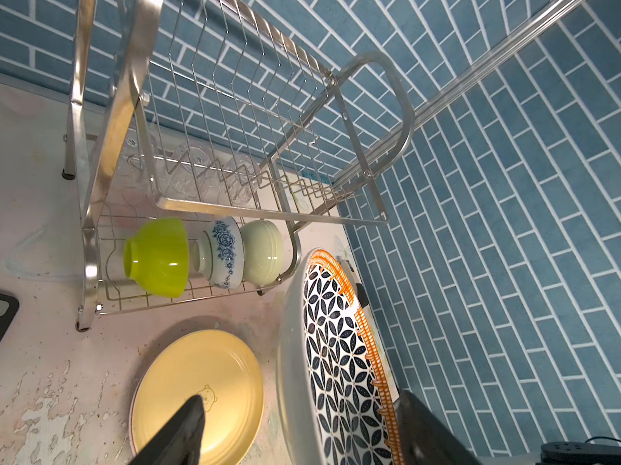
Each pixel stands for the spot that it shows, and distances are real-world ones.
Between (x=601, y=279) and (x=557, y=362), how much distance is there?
0.635 feet

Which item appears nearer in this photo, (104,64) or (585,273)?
(104,64)

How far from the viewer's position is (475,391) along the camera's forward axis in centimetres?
70.4

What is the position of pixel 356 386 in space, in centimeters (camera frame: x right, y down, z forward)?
(4.4, 14.2, 24.7)

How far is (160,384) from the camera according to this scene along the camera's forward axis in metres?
0.36

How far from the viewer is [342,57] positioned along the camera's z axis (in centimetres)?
59.8

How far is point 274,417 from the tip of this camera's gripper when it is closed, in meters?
0.48

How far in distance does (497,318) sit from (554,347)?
0.12 meters

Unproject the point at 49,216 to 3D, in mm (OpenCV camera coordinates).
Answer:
(-385, -22, 372)

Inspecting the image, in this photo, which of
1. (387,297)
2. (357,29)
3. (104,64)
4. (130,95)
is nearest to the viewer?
(130,95)

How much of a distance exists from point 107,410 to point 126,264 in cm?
18.4

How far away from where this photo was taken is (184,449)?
69mm

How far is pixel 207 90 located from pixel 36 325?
47.7 cm

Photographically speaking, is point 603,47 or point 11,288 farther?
point 603,47

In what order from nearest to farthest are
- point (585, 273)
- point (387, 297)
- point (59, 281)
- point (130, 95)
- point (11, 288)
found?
point (130, 95) → point (11, 288) → point (59, 281) → point (585, 273) → point (387, 297)

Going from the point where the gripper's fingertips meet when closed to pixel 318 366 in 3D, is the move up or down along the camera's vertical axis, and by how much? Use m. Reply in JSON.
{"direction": "down", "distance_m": 0.042}

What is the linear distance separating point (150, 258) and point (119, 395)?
19.4 centimetres

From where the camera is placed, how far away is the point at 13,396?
0.895 ft

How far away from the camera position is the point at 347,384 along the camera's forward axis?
24.2cm

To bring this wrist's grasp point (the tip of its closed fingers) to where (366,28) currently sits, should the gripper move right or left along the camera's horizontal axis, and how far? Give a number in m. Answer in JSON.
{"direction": "right", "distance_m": 0.114}

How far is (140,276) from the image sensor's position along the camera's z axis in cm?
32.2

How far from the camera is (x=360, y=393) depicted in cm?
24.7

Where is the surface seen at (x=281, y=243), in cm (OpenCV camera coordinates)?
(-5.4, 2.1, 46.4)

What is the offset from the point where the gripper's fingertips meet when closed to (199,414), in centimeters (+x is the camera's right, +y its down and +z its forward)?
(-3.2, -0.2, -0.9)

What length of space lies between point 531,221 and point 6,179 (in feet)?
3.32

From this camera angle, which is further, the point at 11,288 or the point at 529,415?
the point at 529,415

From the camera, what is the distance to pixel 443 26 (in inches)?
24.34
